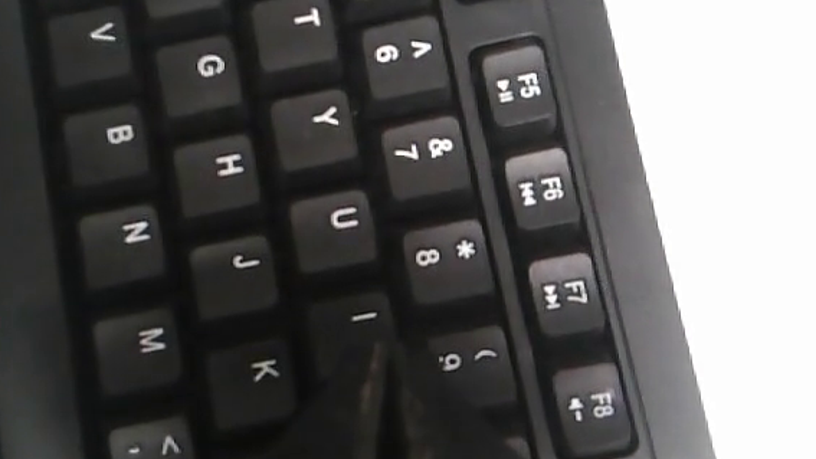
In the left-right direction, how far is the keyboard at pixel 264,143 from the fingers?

Left by 22 mm.

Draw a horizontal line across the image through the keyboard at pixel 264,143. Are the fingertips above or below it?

Below.

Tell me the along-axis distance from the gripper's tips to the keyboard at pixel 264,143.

27 mm.

